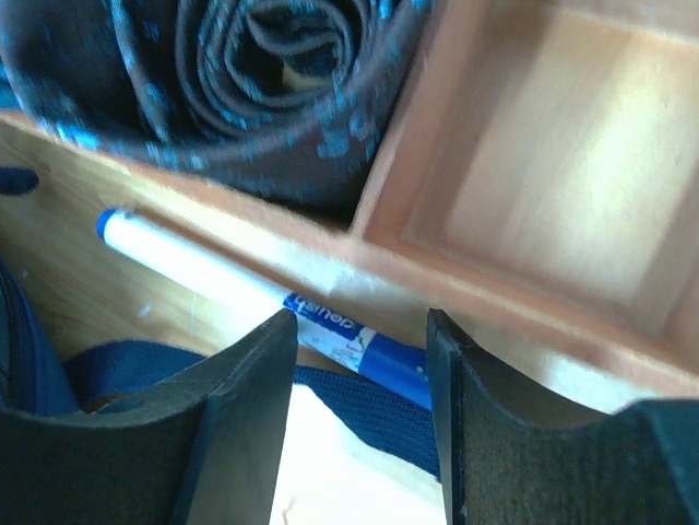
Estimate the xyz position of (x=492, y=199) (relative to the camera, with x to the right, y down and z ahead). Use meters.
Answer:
(0.044, -0.019, 0.141)

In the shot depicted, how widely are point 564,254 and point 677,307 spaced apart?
0.034 metres

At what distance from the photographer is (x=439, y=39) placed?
0.332 ft

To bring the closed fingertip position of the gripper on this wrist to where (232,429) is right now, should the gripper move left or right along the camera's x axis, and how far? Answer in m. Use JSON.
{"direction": "left", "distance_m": 0.025}

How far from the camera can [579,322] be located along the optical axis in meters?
0.107

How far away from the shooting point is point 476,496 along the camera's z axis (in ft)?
0.241

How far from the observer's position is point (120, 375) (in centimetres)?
18.6

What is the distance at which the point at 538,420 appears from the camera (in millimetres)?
63

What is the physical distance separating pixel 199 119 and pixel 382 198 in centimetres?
4.5

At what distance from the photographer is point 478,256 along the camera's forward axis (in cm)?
14.3

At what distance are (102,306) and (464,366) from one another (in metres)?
0.161

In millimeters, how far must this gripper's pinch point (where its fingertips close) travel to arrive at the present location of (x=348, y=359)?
13

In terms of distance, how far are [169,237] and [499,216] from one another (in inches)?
4.61

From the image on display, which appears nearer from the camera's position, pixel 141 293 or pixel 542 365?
pixel 542 365

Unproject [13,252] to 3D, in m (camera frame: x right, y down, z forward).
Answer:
(-0.144, -0.005, 0.211)

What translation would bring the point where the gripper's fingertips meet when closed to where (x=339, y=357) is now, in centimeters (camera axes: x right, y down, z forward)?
(-0.7, 1.2, 0.3)

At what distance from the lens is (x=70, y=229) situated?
20.0cm

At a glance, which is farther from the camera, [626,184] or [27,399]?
[27,399]

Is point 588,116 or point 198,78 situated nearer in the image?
point 198,78

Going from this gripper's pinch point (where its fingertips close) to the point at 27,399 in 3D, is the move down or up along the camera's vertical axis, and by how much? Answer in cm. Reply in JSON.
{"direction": "down", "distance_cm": 2.5}

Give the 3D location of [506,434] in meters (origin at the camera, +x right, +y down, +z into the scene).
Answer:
(0.019, 0.021, 0.056)

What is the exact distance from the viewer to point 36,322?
168 mm

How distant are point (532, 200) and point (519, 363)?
0.166ft

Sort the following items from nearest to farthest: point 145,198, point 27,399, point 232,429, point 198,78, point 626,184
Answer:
point 232,429
point 198,78
point 626,184
point 27,399
point 145,198

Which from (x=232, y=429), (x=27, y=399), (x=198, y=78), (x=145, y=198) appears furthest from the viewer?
(x=145, y=198)

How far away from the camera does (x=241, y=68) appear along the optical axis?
104 millimetres

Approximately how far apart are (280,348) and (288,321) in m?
0.013
